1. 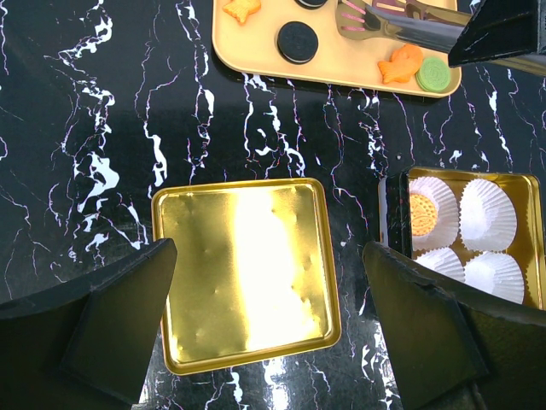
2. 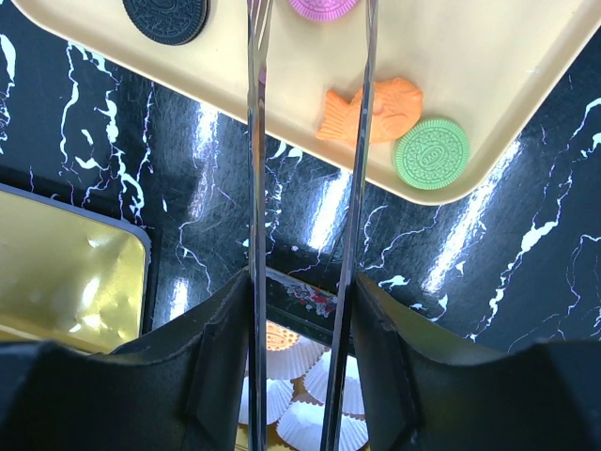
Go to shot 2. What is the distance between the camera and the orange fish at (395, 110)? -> 0.206 m
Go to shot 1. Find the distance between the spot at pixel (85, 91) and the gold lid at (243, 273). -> 0.238 m
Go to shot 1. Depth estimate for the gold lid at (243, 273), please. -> 0.336 m
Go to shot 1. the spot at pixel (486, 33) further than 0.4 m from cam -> no
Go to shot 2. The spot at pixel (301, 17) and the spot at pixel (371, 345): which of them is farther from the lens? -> the spot at pixel (301, 17)
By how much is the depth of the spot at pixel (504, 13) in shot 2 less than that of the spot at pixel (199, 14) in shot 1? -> 0.167 m
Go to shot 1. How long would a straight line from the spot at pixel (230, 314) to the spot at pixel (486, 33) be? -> 0.320 m
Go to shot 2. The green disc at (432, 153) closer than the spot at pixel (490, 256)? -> yes
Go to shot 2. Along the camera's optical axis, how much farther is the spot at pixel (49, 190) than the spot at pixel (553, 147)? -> 0.055 m
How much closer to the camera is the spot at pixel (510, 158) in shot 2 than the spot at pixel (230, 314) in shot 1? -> 0.098 m
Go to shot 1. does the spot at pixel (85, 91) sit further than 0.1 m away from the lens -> yes
